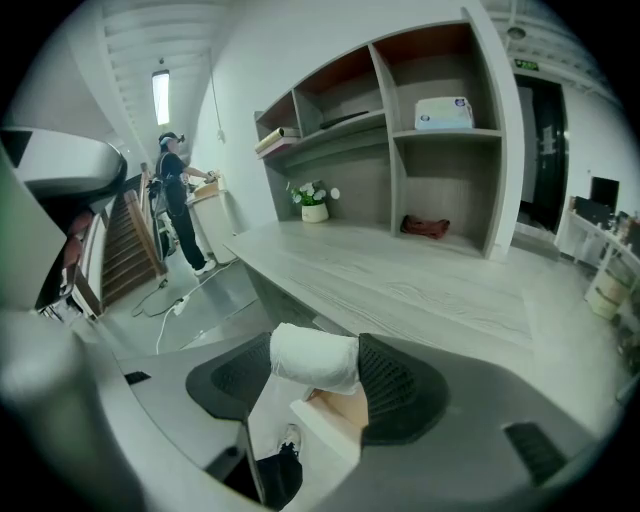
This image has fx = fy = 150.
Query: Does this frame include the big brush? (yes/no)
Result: No
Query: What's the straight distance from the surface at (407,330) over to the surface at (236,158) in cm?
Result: 151.4 centimetres
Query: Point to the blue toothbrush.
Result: No blue toothbrush in view
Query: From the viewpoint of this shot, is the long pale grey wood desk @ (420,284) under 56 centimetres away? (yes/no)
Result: Yes
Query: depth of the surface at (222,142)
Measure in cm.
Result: 109.5 centimetres
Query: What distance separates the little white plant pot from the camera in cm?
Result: 62.2 centimetres
